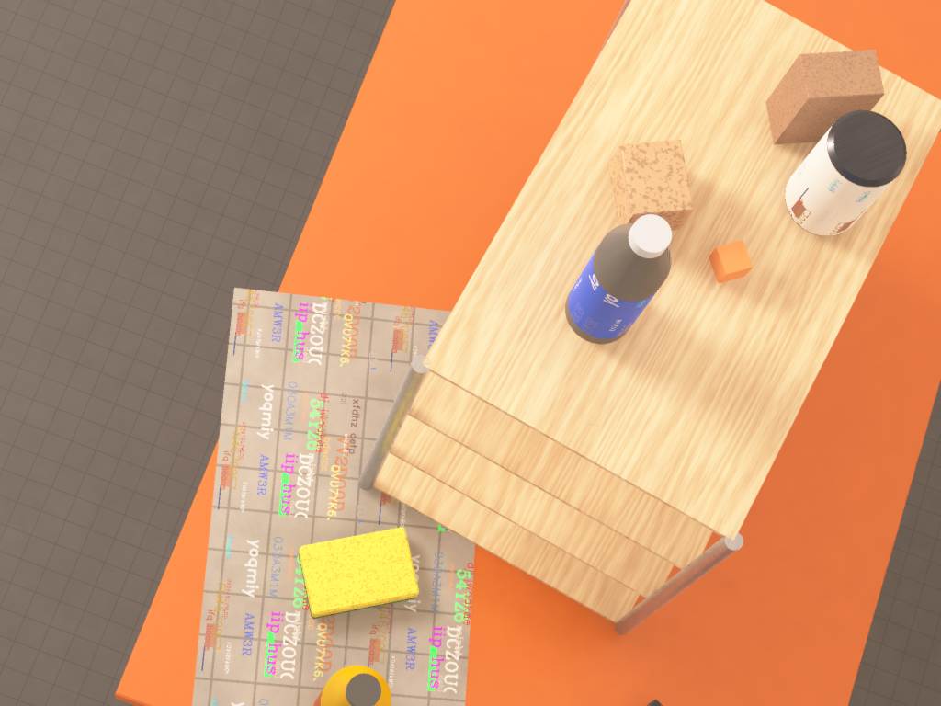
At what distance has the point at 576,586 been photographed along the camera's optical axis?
2.098 metres

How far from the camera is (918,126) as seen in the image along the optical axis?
1.854 metres

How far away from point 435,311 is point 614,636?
371 millimetres

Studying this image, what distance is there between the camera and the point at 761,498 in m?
2.161

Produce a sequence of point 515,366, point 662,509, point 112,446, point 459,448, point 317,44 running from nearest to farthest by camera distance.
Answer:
point 515,366 < point 662,509 < point 459,448 < point 112,446 < point 317,44

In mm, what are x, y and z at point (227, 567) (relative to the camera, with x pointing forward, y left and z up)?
(2055, 233, -206)

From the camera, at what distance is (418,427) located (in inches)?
78.03

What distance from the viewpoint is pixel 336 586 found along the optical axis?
2042mm

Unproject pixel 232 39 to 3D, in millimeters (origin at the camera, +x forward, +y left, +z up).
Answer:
(3044, 337, 446)

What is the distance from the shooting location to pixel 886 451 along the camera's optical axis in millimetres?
2197

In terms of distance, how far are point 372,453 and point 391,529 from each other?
0.115 metres

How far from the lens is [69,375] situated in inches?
112.75

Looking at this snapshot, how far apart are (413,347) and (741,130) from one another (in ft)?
1.543

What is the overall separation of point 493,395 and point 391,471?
0.402m

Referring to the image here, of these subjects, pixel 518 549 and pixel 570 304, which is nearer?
pixel 570 304

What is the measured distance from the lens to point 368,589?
2.046 metres

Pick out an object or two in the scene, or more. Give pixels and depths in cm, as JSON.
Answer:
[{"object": "box", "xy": [651, 182], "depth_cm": 174.6}, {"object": "sponge", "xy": [357, 572], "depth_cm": 204.9}]

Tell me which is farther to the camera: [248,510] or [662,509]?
[248,510]
